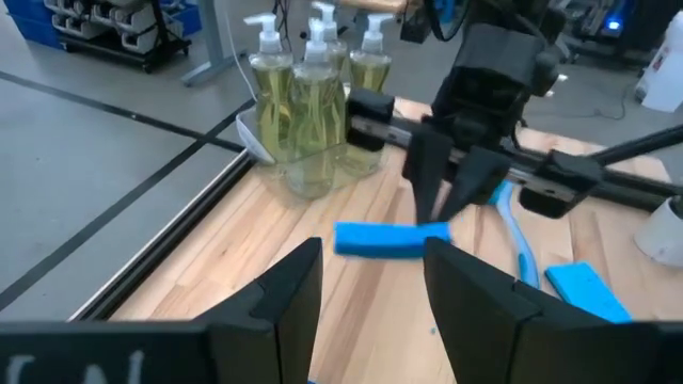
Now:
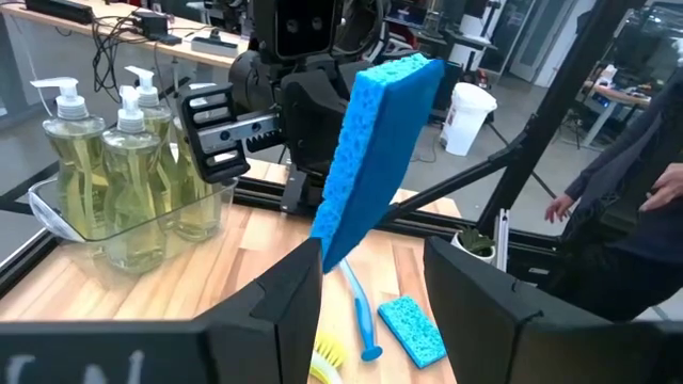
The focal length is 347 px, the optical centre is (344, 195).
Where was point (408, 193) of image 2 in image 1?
[590, 147]
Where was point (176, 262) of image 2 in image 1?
[341, 193]
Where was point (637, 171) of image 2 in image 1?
out of view
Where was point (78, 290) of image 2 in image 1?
[266, 206]
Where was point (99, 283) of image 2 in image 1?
[282, 201]
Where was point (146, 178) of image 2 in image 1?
[322, 111]
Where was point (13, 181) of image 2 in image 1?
[213, 122]
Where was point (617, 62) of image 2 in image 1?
out of view
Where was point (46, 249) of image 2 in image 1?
[244, 168]
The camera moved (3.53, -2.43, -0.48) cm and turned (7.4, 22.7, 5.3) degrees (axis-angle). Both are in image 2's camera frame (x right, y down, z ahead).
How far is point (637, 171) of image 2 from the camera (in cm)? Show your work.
In image 1: out of view, so can't triangulate
Depth ≈ 63.9 cm
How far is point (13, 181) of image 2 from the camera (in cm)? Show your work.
In image 1: (213, 122)
Lens distortion: small
Without the rotation = (213, 122) rotated by (-7.4, -22.7, -5.3) degrees = (15, 177)
Disparity in y = 177 - 181 = -4 px, too small to triangulate
Depth ≈ 174.2 cm
